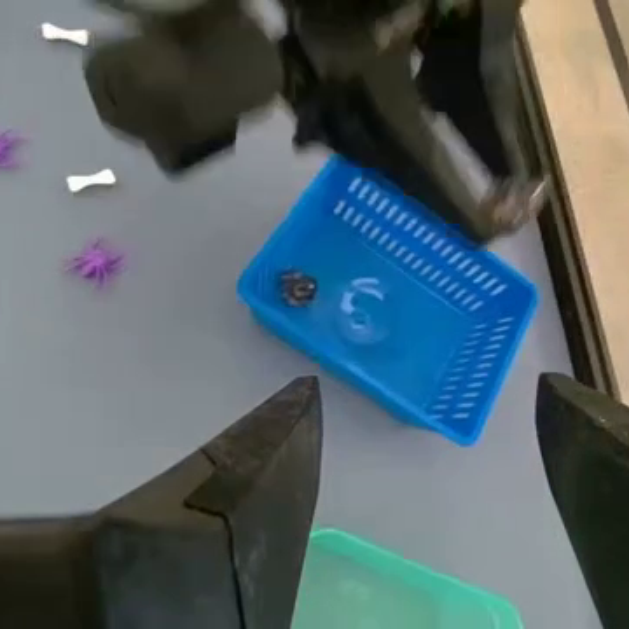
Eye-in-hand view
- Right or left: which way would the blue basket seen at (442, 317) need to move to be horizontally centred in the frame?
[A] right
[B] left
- B
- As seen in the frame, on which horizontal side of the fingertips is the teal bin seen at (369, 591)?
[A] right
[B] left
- B
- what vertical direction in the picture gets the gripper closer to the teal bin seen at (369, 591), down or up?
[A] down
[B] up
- A
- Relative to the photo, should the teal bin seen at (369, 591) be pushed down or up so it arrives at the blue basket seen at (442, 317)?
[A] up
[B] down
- A
